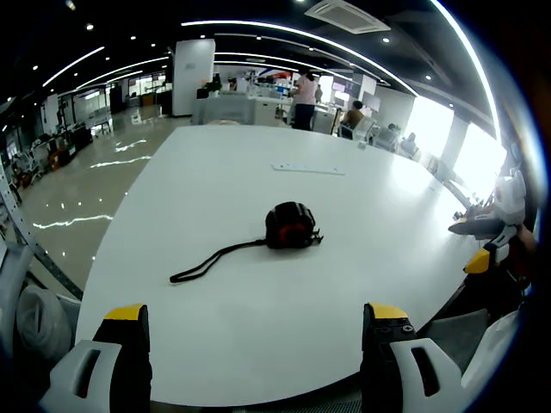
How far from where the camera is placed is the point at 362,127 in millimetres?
2943

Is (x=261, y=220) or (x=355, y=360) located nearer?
(x=355, y=360)

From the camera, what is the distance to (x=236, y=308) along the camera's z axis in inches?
9.65

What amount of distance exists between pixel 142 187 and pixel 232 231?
31.4 cm

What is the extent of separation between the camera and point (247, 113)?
110.8 centimetres

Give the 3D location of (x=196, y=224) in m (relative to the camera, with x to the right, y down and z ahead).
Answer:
(-0.140, 0.011, 0.360)

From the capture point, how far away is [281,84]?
458.7 cm

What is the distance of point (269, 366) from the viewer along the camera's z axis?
0.184 m

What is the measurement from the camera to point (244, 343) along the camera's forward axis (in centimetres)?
20.6

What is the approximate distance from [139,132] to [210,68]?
2569 mm

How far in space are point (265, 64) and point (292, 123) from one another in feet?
12.095

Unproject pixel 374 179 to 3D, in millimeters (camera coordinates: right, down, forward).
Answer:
(483, -173, 683)

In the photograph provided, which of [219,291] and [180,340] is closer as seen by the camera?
[180,340]

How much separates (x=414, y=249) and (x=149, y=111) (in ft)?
21.616

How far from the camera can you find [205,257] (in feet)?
0.996

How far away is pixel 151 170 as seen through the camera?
50.1cm

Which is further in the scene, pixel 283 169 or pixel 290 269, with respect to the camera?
pixel 283 169

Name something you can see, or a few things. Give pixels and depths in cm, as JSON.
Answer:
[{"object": "tape measure", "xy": [292, 225], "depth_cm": 30.4}]
